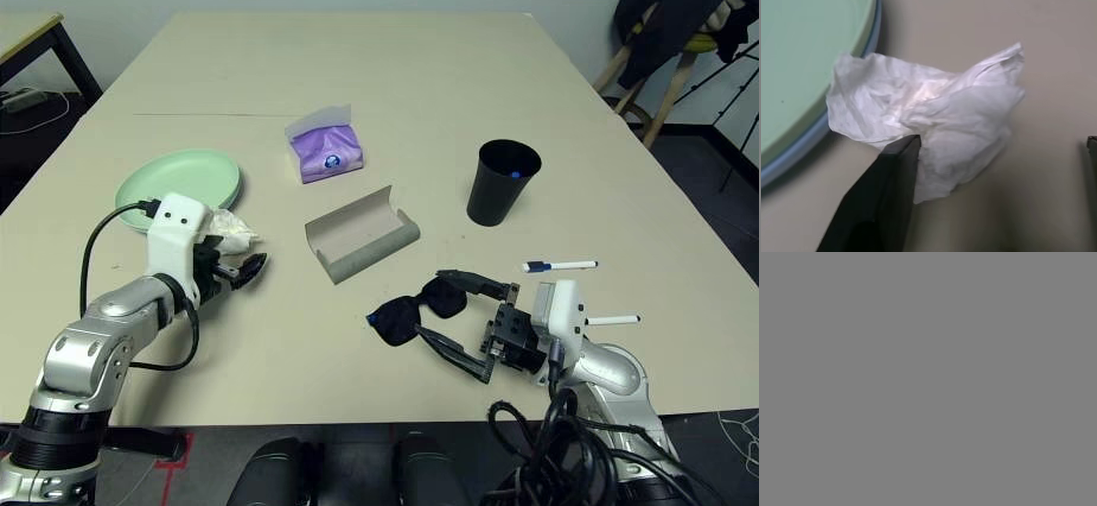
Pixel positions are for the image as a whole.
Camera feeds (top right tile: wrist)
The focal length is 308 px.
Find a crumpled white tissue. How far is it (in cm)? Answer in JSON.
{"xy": [931, 110], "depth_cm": 11.5}
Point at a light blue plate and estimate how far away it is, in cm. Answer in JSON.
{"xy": [779, 168], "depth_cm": 12.0}
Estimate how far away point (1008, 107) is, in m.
0.116
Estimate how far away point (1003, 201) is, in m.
0.124
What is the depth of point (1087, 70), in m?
0.149
